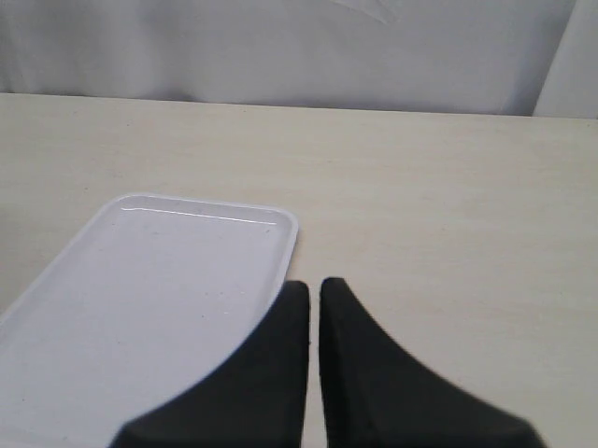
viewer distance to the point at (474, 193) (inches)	20
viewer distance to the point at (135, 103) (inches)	28
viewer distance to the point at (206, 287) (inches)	15
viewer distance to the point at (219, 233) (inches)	18
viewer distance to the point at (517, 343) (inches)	14
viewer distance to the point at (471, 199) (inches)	20
